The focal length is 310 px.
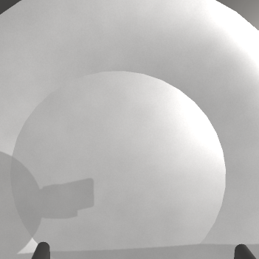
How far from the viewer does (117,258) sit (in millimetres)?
227

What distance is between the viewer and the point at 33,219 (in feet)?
0.729

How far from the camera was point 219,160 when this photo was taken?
0.219 metres

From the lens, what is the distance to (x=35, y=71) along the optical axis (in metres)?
0.203

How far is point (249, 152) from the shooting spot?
21.4cm

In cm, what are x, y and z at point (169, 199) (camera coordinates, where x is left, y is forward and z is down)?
(-2.8, 22.2, 5.0)

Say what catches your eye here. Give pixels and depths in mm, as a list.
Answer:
- plate (119,150): 217 mm

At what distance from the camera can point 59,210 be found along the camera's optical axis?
0.222 m

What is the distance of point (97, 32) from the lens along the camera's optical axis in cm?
19.9

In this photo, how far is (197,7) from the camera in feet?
0.636

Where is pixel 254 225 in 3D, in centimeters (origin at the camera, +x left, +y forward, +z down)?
(-8.7, 21.8, 6.7)
